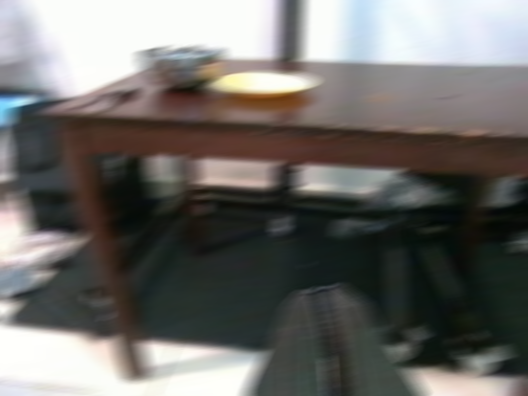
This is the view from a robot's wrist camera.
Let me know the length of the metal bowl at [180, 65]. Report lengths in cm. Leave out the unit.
14.5
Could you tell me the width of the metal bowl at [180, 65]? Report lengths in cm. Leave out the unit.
7.5
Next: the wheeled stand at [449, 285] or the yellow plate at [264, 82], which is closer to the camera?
yellow plate
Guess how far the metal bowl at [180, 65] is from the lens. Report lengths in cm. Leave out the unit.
79.4
